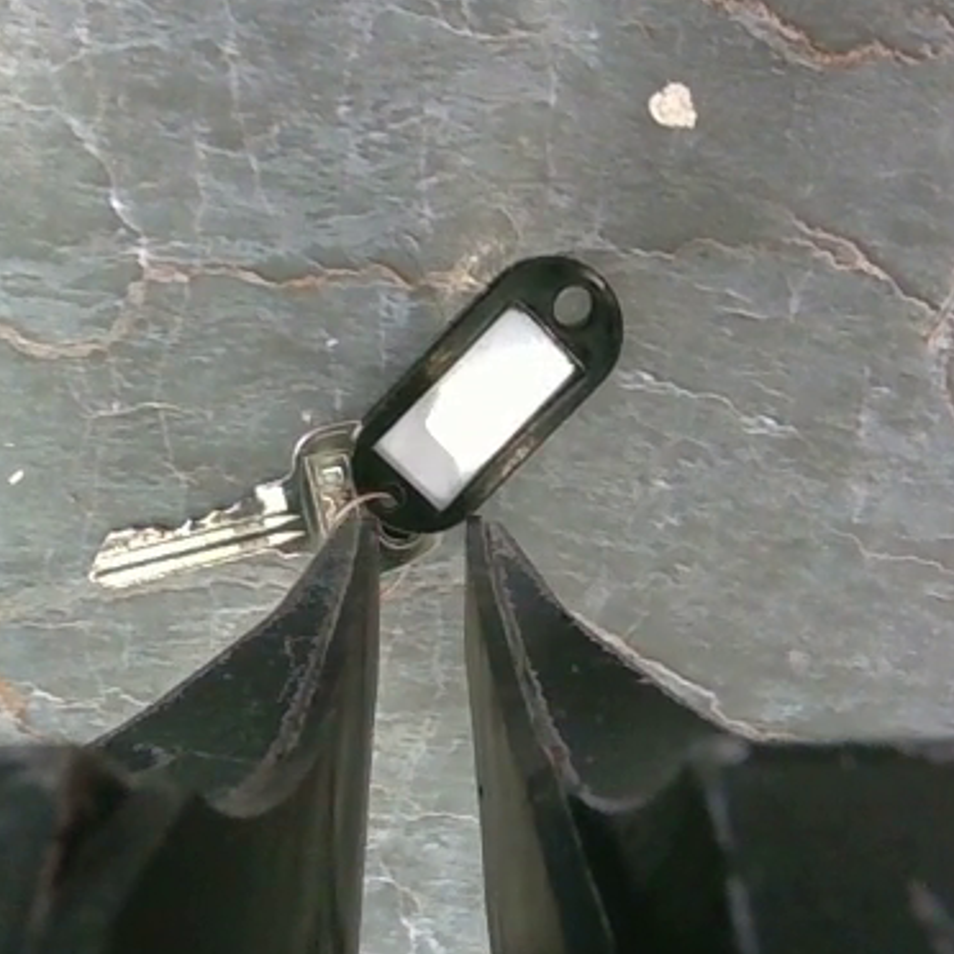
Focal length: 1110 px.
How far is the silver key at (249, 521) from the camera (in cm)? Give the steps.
True size ~ 4.0 cm
Opposite edges: (116, 589), (350, 470)
Apparent size = sqrt((350 - 116)**2 + (589 - 470)**2) = 263 px
Depth = focal length * true size / apparent size = 1110 * 4.0 / 263 = 16.9 cm
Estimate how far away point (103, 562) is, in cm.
16.8
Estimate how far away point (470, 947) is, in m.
0.193
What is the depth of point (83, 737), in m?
0.175
